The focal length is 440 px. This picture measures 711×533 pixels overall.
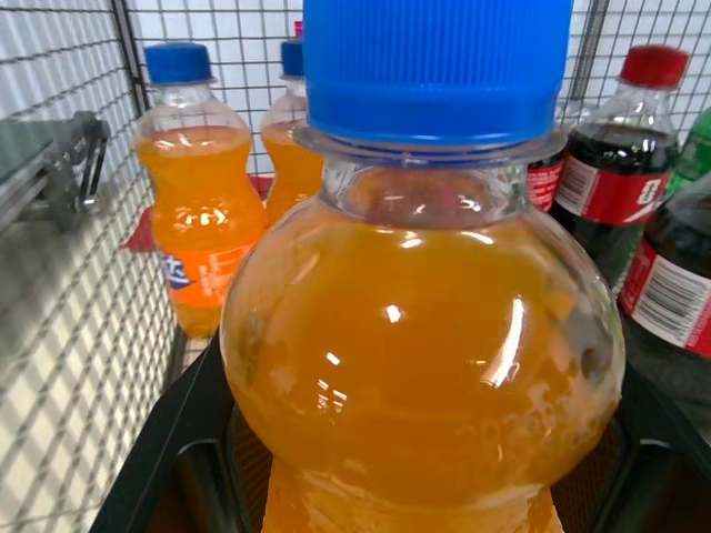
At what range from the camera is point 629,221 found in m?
0.265

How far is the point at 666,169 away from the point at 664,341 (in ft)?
0.396

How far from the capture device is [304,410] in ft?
0.191

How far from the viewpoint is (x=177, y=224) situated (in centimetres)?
23.6

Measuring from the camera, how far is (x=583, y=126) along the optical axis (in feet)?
0.880

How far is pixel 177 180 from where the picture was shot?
0.225 meters

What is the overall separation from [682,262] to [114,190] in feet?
1.590

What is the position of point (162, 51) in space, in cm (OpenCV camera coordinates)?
(-9.1, -10.3, 20.6)

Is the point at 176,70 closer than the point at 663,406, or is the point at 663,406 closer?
the point at 663,406

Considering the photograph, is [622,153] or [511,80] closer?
[511,80]

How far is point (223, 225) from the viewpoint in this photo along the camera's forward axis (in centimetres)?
23.8

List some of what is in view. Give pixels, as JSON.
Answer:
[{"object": "bottle", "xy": [422, 334]}]

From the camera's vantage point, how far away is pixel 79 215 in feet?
1.320

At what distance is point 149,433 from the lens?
0.061 metres

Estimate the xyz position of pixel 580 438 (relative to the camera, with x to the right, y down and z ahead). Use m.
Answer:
(0.031, 0.024, 0.061)

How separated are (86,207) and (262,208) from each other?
0.255m

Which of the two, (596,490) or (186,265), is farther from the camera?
(186,265)

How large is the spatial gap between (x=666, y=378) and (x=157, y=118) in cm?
27.0
